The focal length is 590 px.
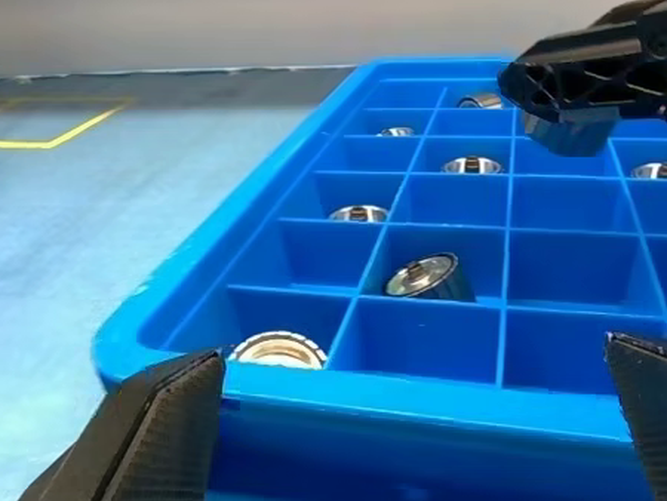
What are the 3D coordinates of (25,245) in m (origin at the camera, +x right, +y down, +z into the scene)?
(-0.190, -0.003, 0.369)

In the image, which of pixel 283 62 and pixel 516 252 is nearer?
pixel 516 252

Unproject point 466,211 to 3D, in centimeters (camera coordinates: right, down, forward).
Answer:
(6.8, -2.0, 29.5)

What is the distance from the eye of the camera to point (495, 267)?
0.243m

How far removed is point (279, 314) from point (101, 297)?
0.133m

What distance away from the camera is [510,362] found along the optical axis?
0.647ft

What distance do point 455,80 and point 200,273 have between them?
11.13 inches

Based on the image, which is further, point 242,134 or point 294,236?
point 242,134

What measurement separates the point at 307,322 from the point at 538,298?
0.103 metres

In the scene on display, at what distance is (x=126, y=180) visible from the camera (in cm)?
44.7

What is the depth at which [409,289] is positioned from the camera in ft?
0.732

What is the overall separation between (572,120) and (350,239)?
10.4 centimetres

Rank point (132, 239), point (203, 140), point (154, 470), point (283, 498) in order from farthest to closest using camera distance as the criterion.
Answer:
point (203, 140) > point (132, 239) > point (283, 498) > point (154, 470)

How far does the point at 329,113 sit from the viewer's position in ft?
1.128

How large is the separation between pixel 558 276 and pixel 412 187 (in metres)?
0.090

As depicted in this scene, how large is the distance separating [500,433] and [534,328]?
0.237ft

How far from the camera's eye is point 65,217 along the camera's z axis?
0.400m

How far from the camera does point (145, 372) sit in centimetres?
8.8

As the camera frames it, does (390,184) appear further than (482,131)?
No

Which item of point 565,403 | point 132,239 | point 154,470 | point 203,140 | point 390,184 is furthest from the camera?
point 203,140

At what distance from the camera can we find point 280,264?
0.267m

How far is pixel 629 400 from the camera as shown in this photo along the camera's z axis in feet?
0.311

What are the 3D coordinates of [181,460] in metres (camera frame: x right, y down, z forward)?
(-0.022, 0.030, 0.084)
